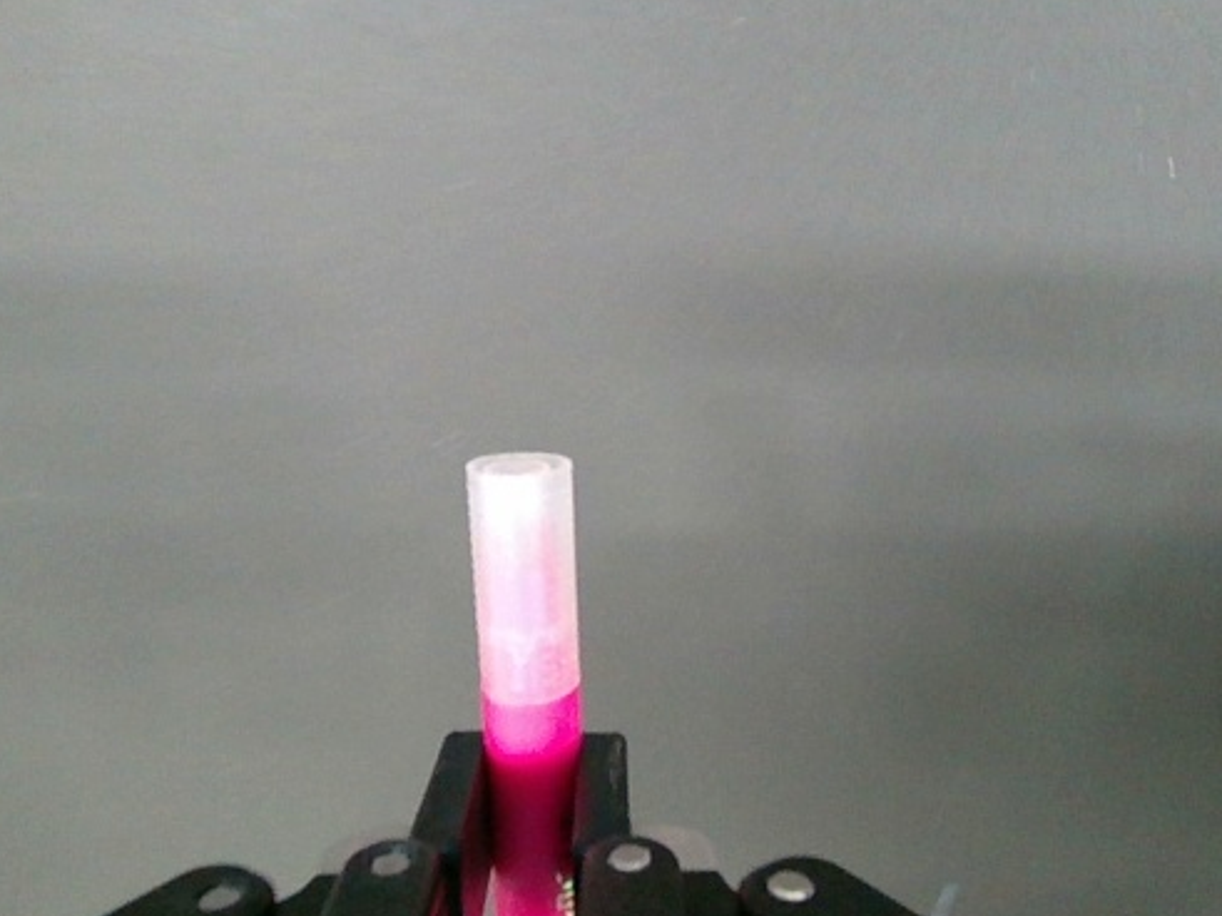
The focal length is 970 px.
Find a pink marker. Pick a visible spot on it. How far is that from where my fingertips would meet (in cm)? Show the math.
Where the fingertips would meet: at (537, 830), depth ≈ 16.4 cm
Pink marker: at (521, 494), depth ≈ 14.4 cm
Ahead = object depth - fingertip depth = 14.4 - 16.4 = -2.0 cm
Right of the fingertips ≈ -0.1 cm
Down from the fingertips ≈ -5.8 cm
Distance = √(ahead² + right² + down²) = √((-2.0)² + (-0.1)² + (-5.8)²) = 6.1 cm
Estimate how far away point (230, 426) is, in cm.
33.0
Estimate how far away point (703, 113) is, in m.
0.281
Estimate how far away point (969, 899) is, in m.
0.384
